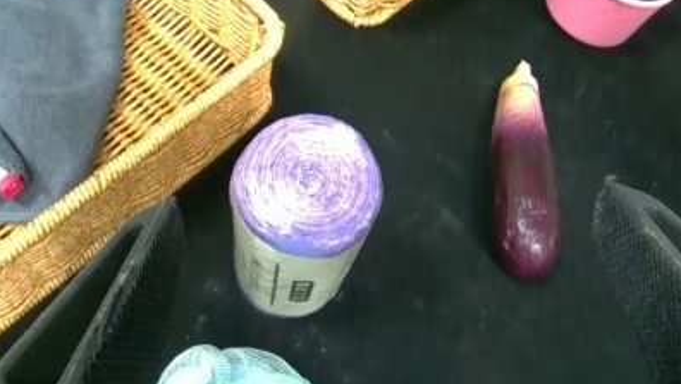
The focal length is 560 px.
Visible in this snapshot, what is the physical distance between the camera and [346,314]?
320mm

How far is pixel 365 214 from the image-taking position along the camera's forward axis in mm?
229

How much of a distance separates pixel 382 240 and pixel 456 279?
52mm

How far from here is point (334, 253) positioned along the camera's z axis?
228 mm

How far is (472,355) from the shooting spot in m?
0.324

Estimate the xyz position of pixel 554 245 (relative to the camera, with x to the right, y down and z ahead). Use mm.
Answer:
(129, 32, 333)

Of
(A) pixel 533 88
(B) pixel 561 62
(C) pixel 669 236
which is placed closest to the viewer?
(C) pixel 669 236

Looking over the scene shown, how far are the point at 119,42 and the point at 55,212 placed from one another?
0.466ft

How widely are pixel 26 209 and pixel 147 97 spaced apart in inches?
3.87

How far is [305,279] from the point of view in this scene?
254mm

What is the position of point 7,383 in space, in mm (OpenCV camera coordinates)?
(-46, 26, 74)

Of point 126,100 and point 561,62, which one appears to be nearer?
point 126,100

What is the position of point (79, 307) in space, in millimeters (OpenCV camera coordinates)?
(-42, 19, 89)

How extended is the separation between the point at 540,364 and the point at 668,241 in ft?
0.852

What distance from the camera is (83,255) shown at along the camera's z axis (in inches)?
11.80

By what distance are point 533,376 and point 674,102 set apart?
269 millimetres

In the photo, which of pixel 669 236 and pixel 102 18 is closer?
pixel 669 236

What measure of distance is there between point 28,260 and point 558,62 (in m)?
0.390

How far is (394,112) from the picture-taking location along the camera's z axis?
1.275ft

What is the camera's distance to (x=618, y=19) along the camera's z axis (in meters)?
0.424

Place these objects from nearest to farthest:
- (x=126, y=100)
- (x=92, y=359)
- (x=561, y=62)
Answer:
(x=92, y=359) < (x=126, y=100) < (x=561, y=62)

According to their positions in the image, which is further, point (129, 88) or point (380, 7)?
point (380, 7)

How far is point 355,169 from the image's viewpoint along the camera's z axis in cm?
23.4
